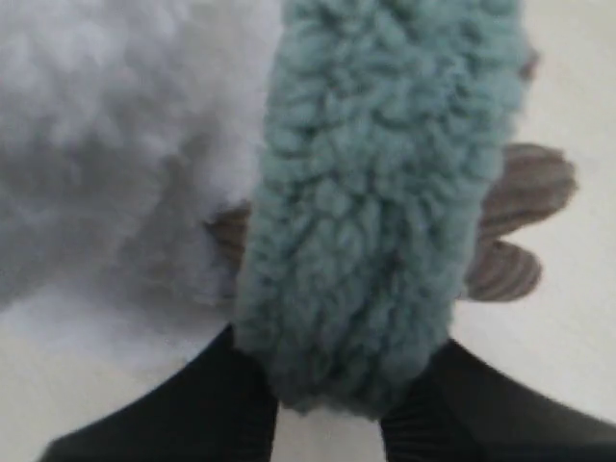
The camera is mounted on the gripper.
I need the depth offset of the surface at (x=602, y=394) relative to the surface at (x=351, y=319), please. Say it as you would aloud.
four inches

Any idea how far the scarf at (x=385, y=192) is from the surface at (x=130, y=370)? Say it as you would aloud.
six inches

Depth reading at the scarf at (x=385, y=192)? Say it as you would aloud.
three inches

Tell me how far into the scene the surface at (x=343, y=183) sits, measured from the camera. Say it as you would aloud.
three inches

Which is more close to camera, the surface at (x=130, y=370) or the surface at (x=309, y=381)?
the surface at (x=309, y=381)

